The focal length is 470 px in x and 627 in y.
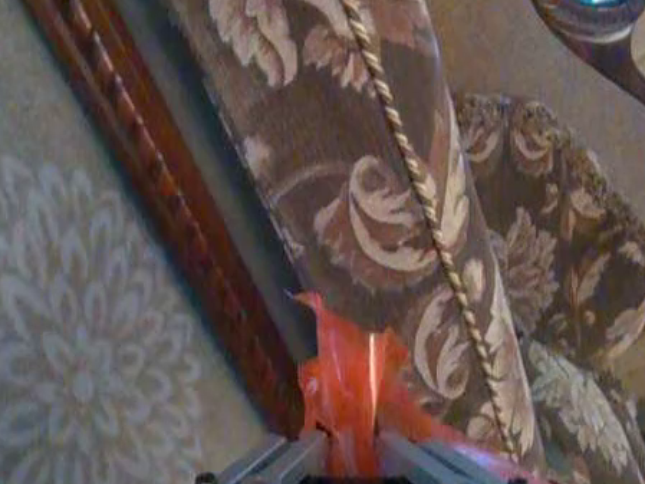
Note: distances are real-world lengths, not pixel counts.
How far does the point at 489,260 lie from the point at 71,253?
0.536m

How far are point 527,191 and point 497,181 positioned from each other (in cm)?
8.6

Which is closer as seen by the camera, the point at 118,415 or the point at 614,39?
the point at 118,415

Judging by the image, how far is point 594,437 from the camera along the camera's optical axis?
42.64 inches

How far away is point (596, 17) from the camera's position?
1349 mm

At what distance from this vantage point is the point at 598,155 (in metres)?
1.400

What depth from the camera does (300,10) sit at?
43.1 centimetres

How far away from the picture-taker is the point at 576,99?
136.9 cm

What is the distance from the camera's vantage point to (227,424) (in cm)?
80.2

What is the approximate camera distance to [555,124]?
1.165 m

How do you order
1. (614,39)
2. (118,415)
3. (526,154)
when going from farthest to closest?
1. (614,39)
2. (526,154)
3. (118,415)

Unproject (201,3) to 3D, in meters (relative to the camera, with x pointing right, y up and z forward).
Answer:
(-0.109, 0.162, 0.428)

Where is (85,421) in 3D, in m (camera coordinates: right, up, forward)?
(-0.289, -0.164, 0.560)

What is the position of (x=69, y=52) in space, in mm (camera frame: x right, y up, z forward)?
(-296, 166, 550)

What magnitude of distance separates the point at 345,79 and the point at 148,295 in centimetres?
41.7

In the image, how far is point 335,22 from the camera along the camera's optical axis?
1.438ft

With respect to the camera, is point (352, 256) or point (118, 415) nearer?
point (352, 256)

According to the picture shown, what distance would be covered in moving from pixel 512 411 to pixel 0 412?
0.628 m

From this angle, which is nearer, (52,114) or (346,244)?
(346,244)

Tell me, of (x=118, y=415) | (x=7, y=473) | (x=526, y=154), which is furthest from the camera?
(x=526, y=154)

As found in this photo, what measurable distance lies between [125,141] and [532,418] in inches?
26.06

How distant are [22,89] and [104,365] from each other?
0.277m

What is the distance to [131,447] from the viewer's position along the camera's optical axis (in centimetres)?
61.2
